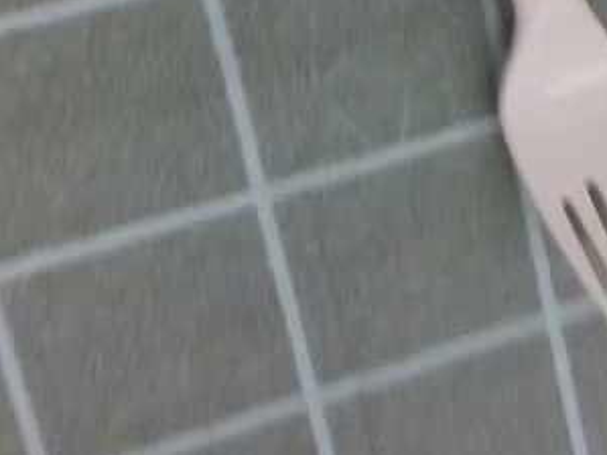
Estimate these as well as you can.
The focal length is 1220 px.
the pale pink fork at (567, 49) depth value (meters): 0.220
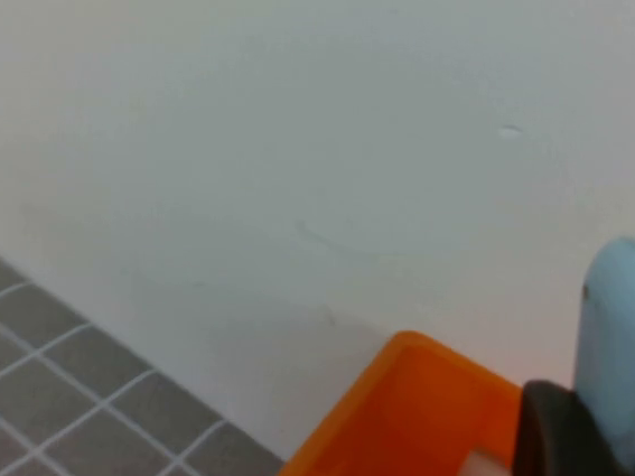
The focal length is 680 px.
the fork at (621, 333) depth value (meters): 0.110
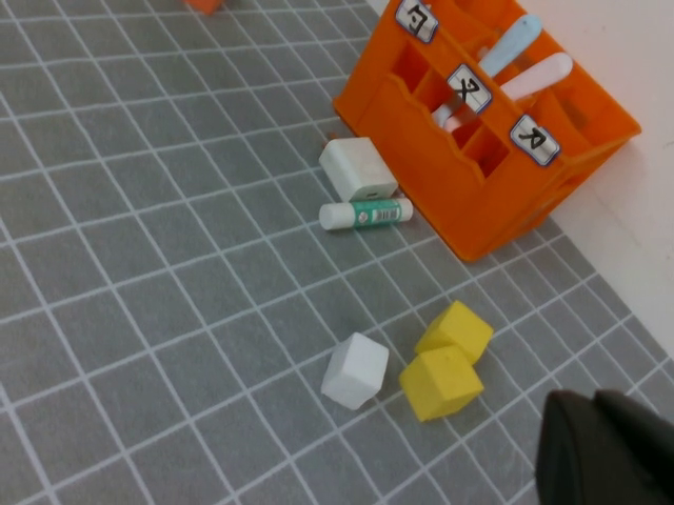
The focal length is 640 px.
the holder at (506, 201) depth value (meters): 0.486
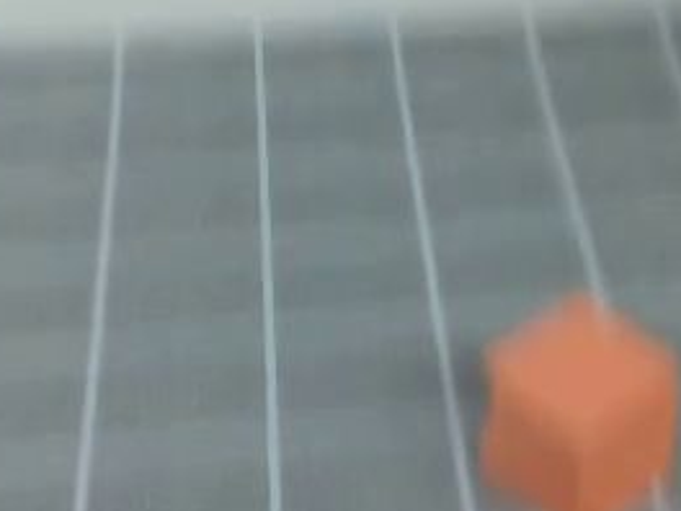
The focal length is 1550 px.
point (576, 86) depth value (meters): 0.553
